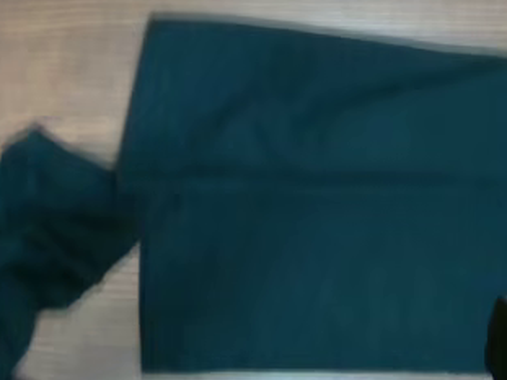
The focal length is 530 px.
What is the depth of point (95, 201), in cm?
44.6
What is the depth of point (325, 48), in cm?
48.6
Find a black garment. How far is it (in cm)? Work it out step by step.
Position in the image: (379, 185)
Edge pixels: (438, 370), (439, 53)
Size in the image = √((439 - 438)² + (370 - 53)²) = 317 px
True size ≈ 27.5 cm
Distance from the camera = focal length × true size / size in the image = 530 × 27.5 / 317 = 46.0 cm
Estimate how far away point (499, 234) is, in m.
0.453
